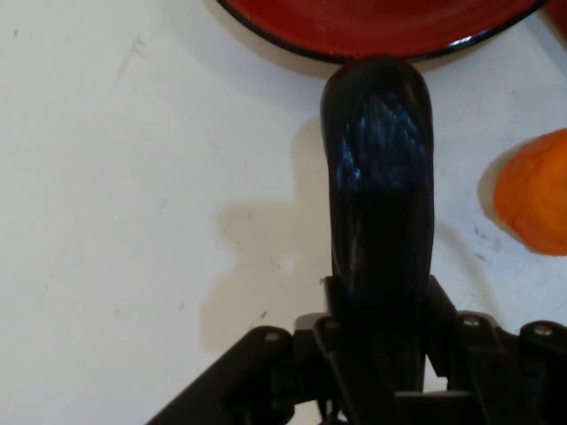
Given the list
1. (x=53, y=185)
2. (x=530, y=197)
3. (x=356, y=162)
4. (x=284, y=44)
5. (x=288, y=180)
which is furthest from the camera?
(x=53, y=185)

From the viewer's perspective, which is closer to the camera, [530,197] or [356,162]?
[356,162]

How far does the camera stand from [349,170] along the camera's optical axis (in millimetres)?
158

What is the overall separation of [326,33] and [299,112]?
0.047 metres

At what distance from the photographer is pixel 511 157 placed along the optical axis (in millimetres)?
293

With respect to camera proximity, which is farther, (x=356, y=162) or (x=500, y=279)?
(x=500, y=279)

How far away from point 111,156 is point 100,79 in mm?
51

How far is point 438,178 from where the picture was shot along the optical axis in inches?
11.85

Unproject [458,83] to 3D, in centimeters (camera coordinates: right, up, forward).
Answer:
(9.7, 7.2, 30.1)

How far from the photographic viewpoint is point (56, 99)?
1.174 feet

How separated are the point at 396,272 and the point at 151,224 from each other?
0.699ft

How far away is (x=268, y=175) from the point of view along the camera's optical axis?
1.060ft

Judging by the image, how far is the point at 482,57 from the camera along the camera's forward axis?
298mm

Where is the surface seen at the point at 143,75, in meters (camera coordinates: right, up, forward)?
(-0.089, 0.087, 0.344)

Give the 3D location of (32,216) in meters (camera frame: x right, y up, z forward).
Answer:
(-0.167, -0.003, 0.358)

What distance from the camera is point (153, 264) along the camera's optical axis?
13.29 inches

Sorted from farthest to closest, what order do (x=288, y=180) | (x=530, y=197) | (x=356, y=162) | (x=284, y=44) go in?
1. (x=288, y=180)
2. (x=284, y=44)
3. (x=530, y=197)
4. (x=356, y=162)

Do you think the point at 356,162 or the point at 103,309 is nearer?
the point at 356,162

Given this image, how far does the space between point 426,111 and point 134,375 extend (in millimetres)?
262

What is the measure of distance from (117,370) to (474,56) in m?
0.284

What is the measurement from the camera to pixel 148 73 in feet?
1.127

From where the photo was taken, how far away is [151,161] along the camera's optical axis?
34.1cm

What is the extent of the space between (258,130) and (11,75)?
178 millimetres
